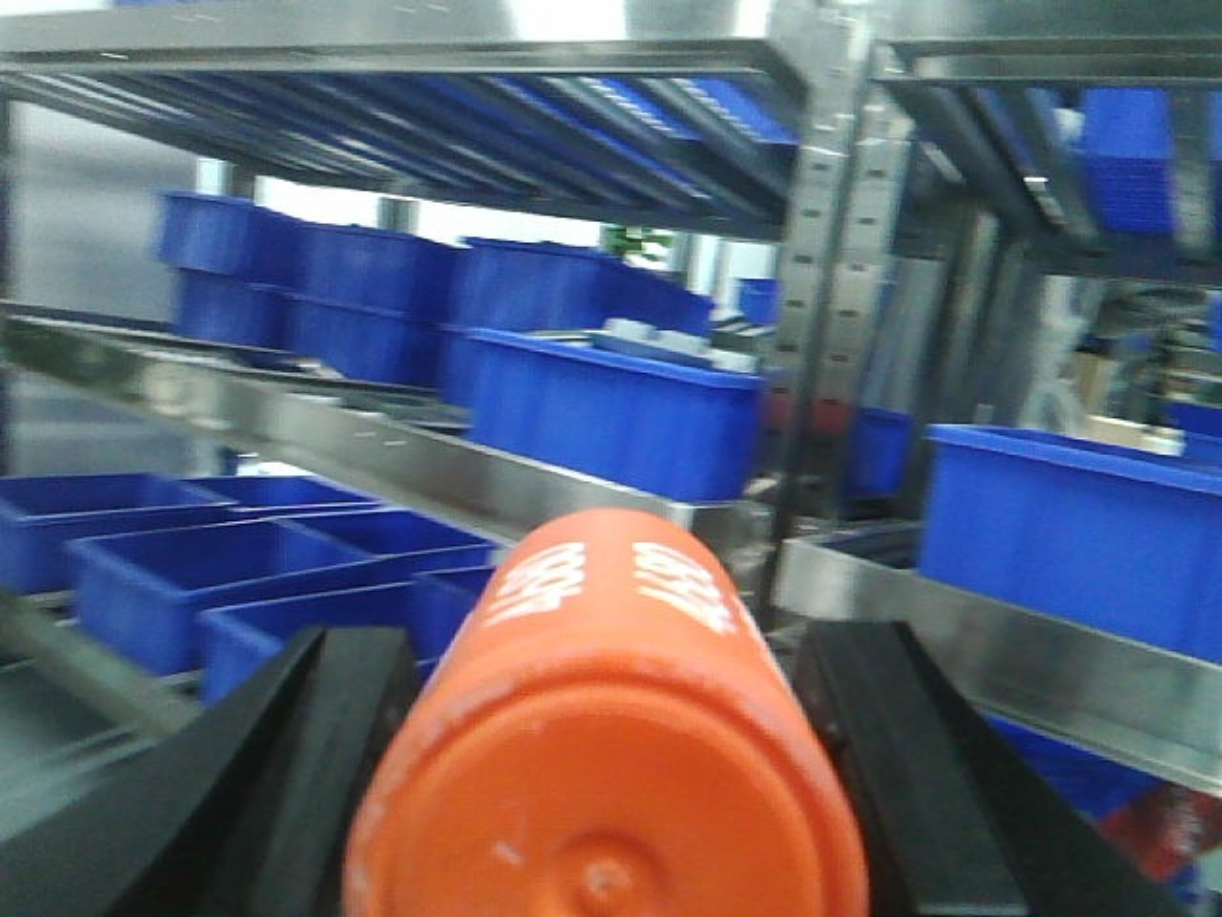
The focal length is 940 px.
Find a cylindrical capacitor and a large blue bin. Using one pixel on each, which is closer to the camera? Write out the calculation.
Cylindrical capacitor: pixel (608, 755), depth ≈ 8.5 cm
Large blue bin: pixel (646, 425), depth ≈ 112.5 cm
Depths: 8.5 < 112.5
Closer: cylindrical capacitor
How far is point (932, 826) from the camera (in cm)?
8.2
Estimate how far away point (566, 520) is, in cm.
16.4
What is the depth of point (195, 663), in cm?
164.2
